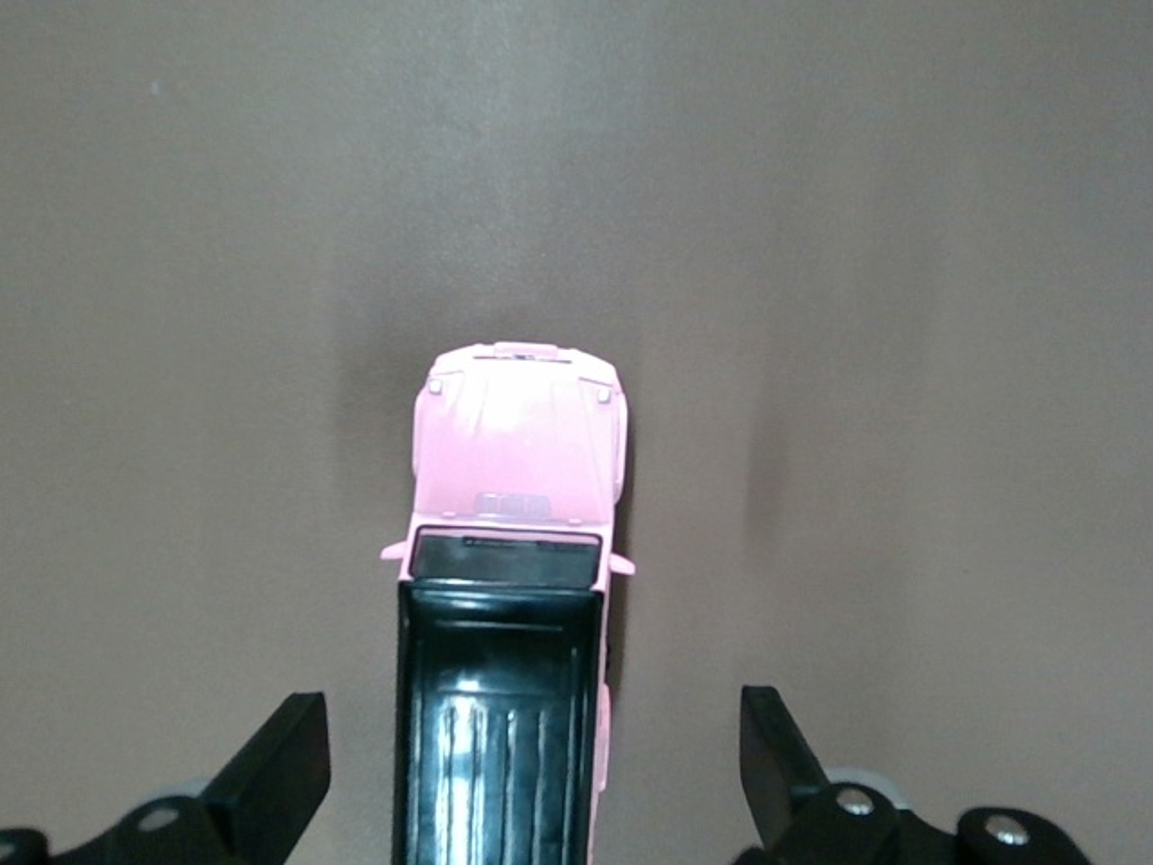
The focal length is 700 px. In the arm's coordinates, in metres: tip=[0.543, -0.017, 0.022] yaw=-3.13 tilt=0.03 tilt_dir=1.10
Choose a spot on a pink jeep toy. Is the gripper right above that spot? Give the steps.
Pink jeep toy: at (507, 557)
Going straight down, the gripper lands at: (538, 704)
Offset right in the image: about -0.005 m
Offset up in the image: about 0.038 m
Image right, in the arm's axes = (cos(yaw), sin(yaw)) = (cos(-3.13), sin(-3.13)) = (-1.000, -0.012)
Image up, in the arm's axes = (-sin(yaw), cos(yaw)) = (0.012, -1.000)
Move = offset right * image right + offset up * image up = -0.005 * (-1.000, -0.012) + 0.038 * (0.012, -1.000) = (0.005, -0.038) m
New position = tip + move = (0.543, -0.017) + (0.005, -0.038) = (0.548, -0.055) m
Length of the move = sqrt(0.005^2 + (-0.038)^2) = 0.038 m
Lined up (within 0.02 m)? 0.038 >= 0.02, so no
